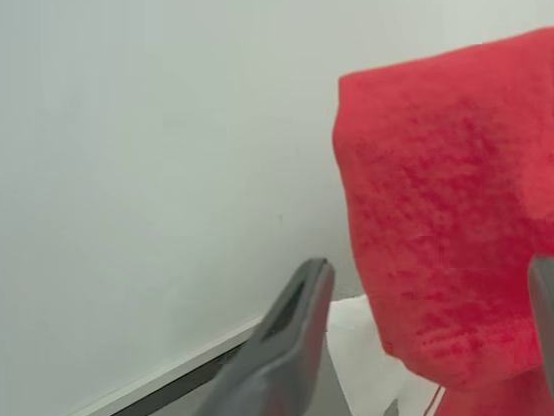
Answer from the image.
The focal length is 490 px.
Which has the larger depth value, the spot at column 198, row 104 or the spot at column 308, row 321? the spot at column 198, row 104
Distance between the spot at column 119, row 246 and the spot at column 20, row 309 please 12.4 centimetres
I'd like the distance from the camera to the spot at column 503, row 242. 13.7 centimetres
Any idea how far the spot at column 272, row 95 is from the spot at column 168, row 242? 25.5 centimetres
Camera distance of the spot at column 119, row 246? 69.2 centimetres
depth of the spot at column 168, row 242 73.5 centimetres
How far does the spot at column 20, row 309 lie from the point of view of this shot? 64.6 centimetres
